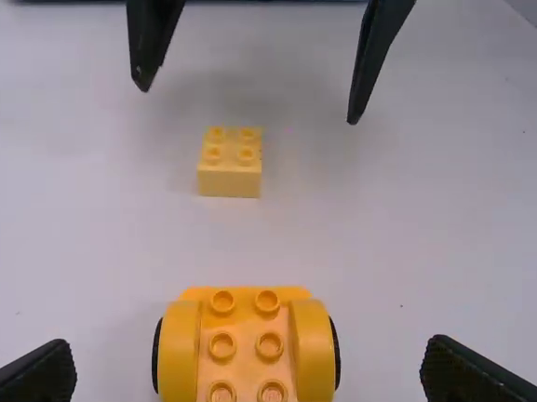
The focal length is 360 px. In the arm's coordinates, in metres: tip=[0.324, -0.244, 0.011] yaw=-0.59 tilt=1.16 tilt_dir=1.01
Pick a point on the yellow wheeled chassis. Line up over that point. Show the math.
Yellow wheeled chassis: pixel (248, 399)
Going straight down, the gripper lands at: (253, 388)
Error right in the picture ~ -0.001 m
Error up in the picture ~ -0.003 m
Picture right, in the arm's axes = (cos(yaw), sin(yaw)) = (cos(-0.59), sin(-0.59)) = (0.831, -0.556)
Picture up, in the arm's axes = (-sin(yaw), cos(yaw)) = (0.556, 0.831)
Move = error right * picture right + error up * picture up = -0.001 * (0.831, -0.556) + (-0.003) * (0.556, 0.831) = (-0.002, -0.002) m
Goal = tip + move = (0.324, -0.244) + (-0.002, -0.002) = (0.322, -0.246) m
Length of the move = sqrt((-0.002)**2 + (-0.002)**2) = 0.003 m
Lined up before moving (within 0.02 m)? 0.003 < 0.02, so yes
